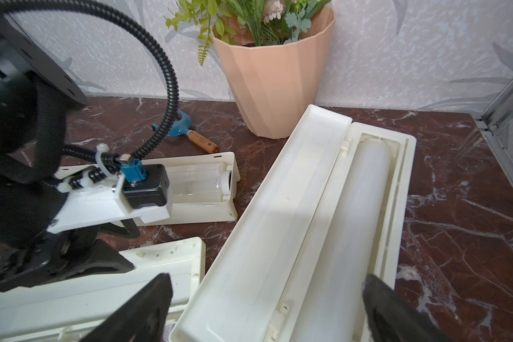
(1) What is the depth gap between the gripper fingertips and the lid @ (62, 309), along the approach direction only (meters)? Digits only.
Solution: 0.096
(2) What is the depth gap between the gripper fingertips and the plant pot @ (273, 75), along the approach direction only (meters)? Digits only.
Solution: 0.255
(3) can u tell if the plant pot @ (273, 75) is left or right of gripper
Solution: right
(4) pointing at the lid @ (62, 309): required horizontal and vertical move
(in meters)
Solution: 0.286 to the left / 0.194 down
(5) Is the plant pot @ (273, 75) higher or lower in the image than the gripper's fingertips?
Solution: higher
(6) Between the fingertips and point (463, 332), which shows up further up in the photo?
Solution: the fingertips
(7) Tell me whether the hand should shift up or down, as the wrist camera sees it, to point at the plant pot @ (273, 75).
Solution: up
